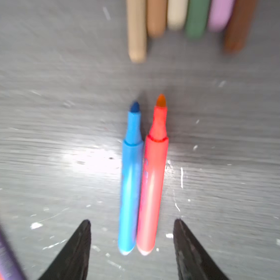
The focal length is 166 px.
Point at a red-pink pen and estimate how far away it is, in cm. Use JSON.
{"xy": [153, 181], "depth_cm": 11.3}
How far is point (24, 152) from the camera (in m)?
0.140
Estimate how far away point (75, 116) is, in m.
0.122
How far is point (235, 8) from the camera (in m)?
0.080
